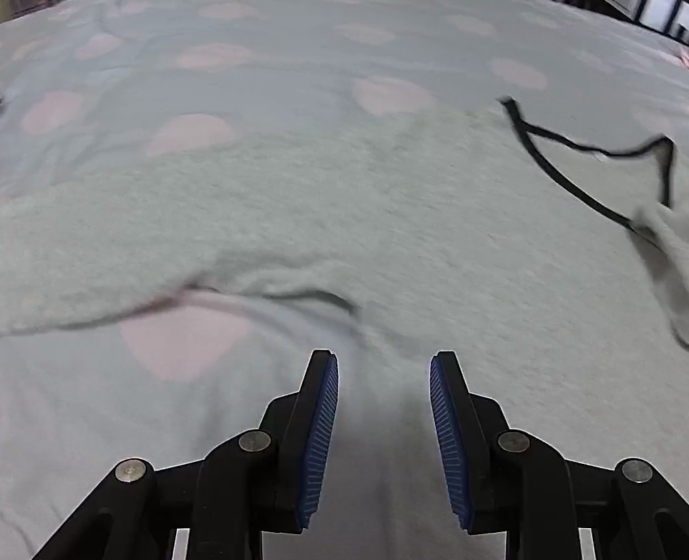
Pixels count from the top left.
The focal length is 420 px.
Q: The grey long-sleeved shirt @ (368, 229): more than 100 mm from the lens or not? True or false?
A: True.
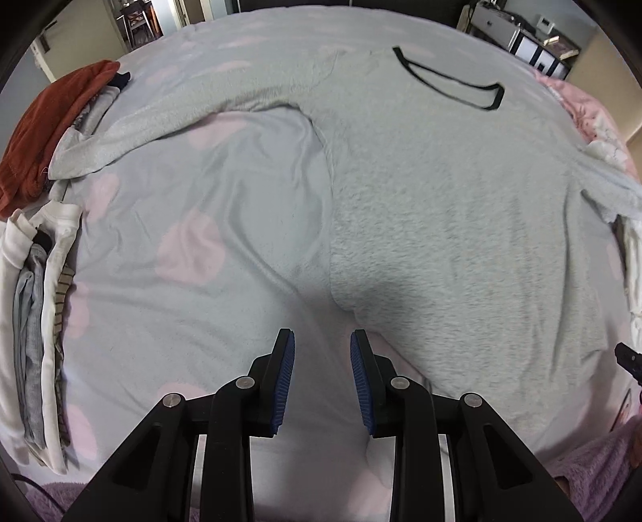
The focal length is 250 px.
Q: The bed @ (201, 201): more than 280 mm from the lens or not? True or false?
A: False.
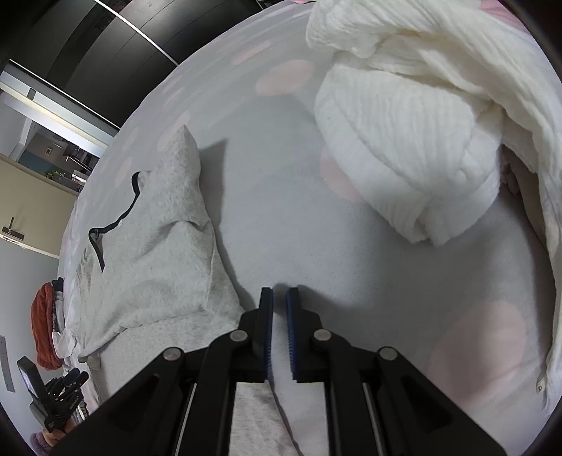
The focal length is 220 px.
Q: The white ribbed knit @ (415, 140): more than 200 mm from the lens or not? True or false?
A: False.
